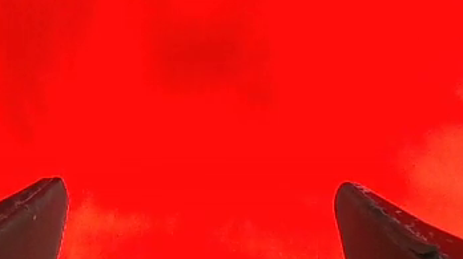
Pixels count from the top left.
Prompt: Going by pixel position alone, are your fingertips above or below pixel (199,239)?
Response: Above.

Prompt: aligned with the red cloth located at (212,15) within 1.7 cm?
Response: No.

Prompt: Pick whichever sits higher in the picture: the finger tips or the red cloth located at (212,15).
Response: The red cloth located at (212,15).

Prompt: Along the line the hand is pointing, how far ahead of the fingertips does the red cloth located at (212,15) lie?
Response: 37 mm.

